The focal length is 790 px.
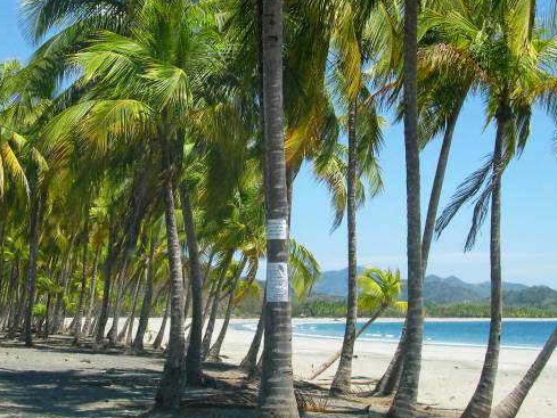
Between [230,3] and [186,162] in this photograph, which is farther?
[186,162]

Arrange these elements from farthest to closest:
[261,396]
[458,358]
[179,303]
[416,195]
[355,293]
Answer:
[458,358]
[355,293]
[179,303]
[416,195]
[261,396]

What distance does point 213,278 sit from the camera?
2944 cm

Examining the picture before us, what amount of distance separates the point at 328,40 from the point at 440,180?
430 centimetres

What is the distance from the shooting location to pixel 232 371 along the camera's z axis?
80.1 feet

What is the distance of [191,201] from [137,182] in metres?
4.51

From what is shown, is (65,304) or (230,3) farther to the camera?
(65,304)

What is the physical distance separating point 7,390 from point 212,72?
24.8ft

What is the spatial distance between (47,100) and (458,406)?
1404cm

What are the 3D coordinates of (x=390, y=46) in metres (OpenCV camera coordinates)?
(1.76, -2.57, 12.51)

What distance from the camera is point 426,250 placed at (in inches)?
585

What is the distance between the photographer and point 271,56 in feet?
30.5

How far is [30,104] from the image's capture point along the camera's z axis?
817 inches

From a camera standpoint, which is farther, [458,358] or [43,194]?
[458,358]

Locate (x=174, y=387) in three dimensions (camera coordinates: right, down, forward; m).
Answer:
(-1.65, 2.85, 12.67)

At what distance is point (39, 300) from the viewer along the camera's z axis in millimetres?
56866

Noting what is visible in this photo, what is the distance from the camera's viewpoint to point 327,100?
634 inches

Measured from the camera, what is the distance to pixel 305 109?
1289 cm

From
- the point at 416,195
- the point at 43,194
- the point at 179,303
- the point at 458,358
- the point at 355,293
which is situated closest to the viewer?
the point at 416,195

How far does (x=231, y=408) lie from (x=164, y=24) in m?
6.30

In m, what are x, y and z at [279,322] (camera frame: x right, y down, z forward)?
(0.01, 1.28, 8.98)

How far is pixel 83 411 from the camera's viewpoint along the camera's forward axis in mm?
12982

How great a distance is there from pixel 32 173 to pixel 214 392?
16.8 meters
